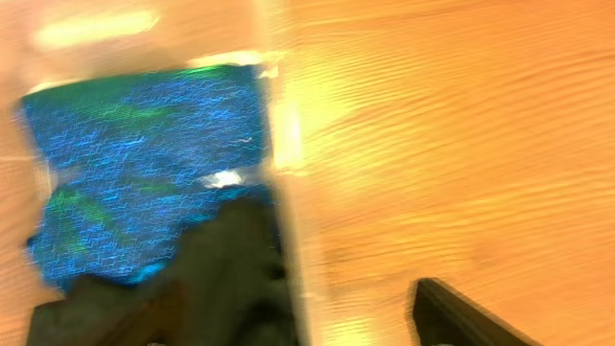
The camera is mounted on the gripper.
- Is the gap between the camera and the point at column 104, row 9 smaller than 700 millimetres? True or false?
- true
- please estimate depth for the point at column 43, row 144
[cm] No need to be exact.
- 30 centimetres
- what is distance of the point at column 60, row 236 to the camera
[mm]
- 286 millimetres
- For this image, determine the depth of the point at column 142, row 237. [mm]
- 288 millimetres
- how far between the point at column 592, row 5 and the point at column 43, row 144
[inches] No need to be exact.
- 23 inches
